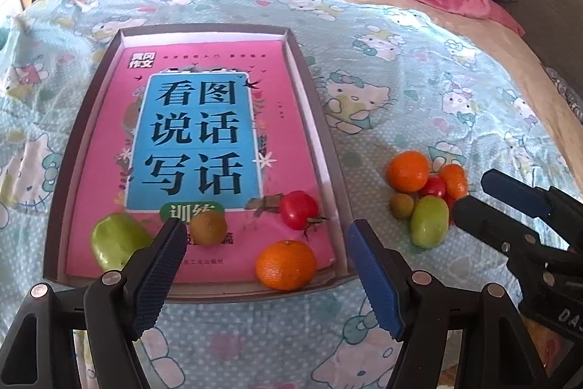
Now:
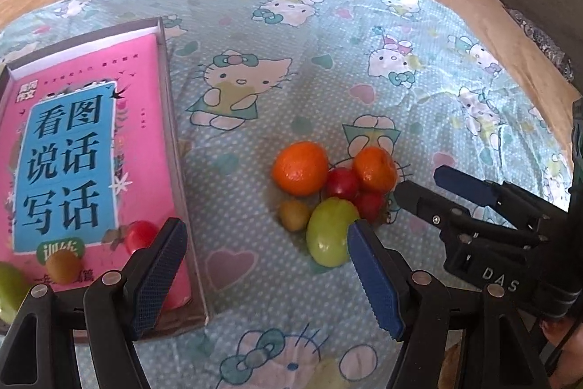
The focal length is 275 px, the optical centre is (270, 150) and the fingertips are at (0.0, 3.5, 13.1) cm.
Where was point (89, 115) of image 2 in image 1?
[224, 96]
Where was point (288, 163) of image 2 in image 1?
[402, 166]
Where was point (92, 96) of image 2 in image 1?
[224, 80]
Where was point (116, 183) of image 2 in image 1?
[260, 159]
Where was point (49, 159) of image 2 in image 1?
[181, 126]
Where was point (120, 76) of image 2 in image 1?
[251, 70]
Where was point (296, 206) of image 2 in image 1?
[406, 200]
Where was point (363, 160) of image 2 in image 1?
[452, 173]
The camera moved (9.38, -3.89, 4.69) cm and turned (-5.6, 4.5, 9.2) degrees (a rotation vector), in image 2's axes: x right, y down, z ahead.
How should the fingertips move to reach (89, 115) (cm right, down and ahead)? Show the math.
Match in image 1: (224, 96)
Lens distortion: too large to triangulate
Estimated depth ≈ 22.1 cm
Right of the camera ≈ -17.4 cm
Down from the camera ≈ -3.4 cm
From the fingertips = (right, down, depth) - fingertips = (-17.4, -3.4, 22.1) - (0.0, 3.5, 13.1) = (-17.4, -6.9, 9.0) cm
Would closing now pinch that exact spot? no
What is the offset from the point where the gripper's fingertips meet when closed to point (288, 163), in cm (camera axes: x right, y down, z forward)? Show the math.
Match in image 1: (402, 166)
Lens distortion: too large to triangulate
Estimated depth ≈ 20.2 cm
Right of the camera = (x - centre x) × depth / focal length = (288 - 270) × 20.2 / 275 = 1.3 cm
Down from the camera = (y - centre y) × depth / focal length = (163 - 150) × 20.2 / 275 = 1.0 cm
From the fingertips = (right, down, depth) - fingertips = (1.3, 1.0, 20.2) - (0.0, 3.5, 13.1) = (1.3, -2.5, 7.1) cm
Would closing now pinch that exact spot? no
